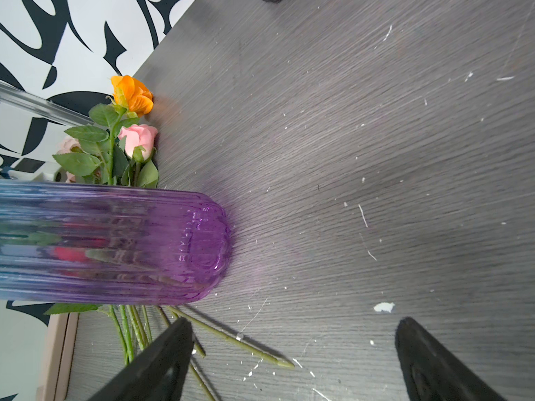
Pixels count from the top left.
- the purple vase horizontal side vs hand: Left
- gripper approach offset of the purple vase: 3.0in
